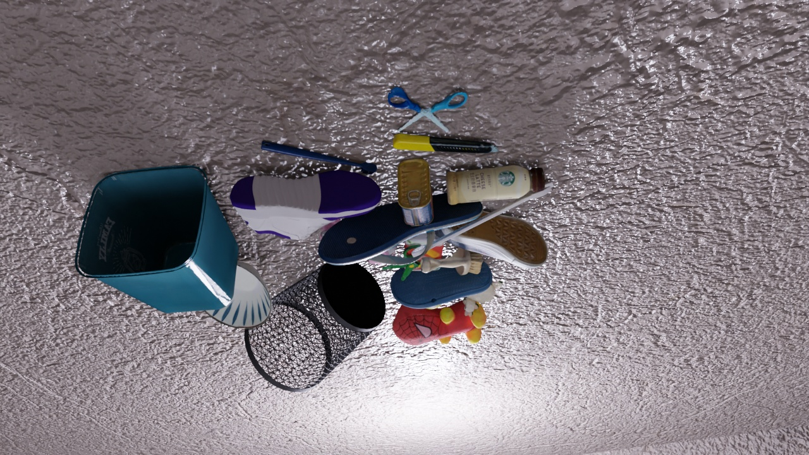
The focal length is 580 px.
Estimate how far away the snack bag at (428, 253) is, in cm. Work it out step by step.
Edges: (404, 267), (442, 249)
Real size across the view ≈ 8.3 cm
Size in the image = √((442 − 404)² + (267 − 249)²) = 42 px
Depth = focal length × real size ÷ size in the image = 580 × 8.3 ÷ 42 = 114.6 cm
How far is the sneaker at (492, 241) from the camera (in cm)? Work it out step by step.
Edges: (458, 235), (544, 262)
Real size across the view ≈ 17.0 cm
Size in the image = √((544 − 458)² + (262 − 235)²) = 90 px
Depth = focal length × real size ÷ size in the image = 580 × 17.0 ÷ 90 = 109.6 cm
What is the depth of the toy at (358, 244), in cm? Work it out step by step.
Edges: (319, 249), (388, 249)
Real size across the view ≈ 13.1 cm
Size in the image = 388 − 319 = 69 px
Depth = focal length × real size ÷ size in the image = 580 × 13.1 ÷ 69 = 110.1 cm
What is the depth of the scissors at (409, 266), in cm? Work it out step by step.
Edges: (381, 269), (442, 246)
Real size across the view ≈ 12.9 cm
Size in the image = √((442 − 381)² + (269 − 246)²) = 65 px
Depth = focal length × real size ÷ size in the image = 580 × 12.9 ÷ 65 = 115.1 cm
